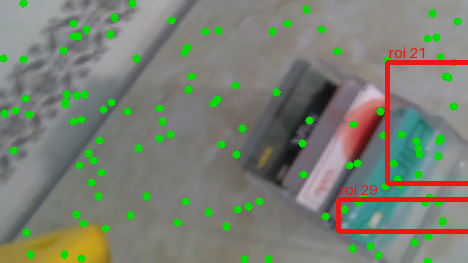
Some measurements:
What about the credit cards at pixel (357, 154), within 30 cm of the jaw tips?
yes

